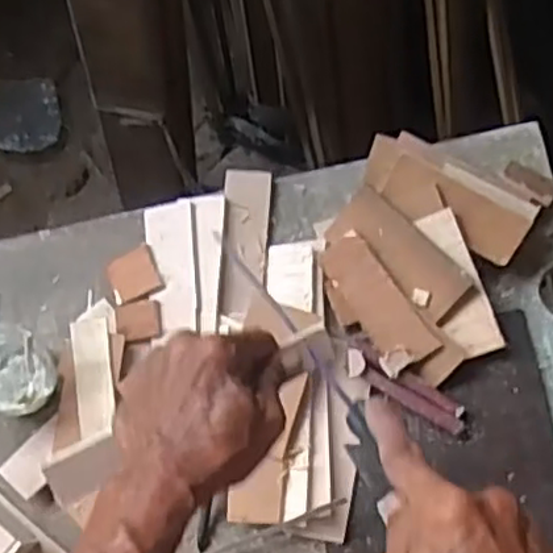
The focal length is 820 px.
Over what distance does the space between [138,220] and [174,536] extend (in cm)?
35.2

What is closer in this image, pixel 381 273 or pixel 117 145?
pixel 381 273

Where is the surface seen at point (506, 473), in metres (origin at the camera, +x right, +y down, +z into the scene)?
(0.172, 0.147, 0.604)

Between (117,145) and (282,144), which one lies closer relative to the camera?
(117,145)

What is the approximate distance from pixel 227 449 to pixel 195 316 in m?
0.24

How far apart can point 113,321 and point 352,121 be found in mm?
548

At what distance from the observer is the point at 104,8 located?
0.81m

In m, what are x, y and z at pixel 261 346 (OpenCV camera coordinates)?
(-0.009, 0.040, 0.464)

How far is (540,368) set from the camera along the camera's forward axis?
0.63m

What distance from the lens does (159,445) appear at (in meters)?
0.41

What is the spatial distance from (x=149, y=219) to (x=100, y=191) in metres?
0.63

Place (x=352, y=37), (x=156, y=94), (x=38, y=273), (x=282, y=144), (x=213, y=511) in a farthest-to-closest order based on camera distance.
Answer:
1. (x=282, y=144)
2. (x=352, y=37)
3. (x=156, y=94)
4. (x=38, y=273)
5. (x=213, y=511)

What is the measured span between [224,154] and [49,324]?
664mm

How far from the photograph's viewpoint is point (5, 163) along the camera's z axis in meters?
1.31

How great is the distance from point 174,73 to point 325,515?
1.897 feet

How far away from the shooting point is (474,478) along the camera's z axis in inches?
23.56

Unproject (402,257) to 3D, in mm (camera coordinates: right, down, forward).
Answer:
(95, -13, 627)

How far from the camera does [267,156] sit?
1248mm

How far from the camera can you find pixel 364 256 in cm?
62.9

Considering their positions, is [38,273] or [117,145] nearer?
[38,273]

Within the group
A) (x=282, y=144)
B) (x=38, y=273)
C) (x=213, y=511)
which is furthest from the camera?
(x=282, y=144)

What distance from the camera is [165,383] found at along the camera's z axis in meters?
0.43

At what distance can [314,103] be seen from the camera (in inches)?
41.88
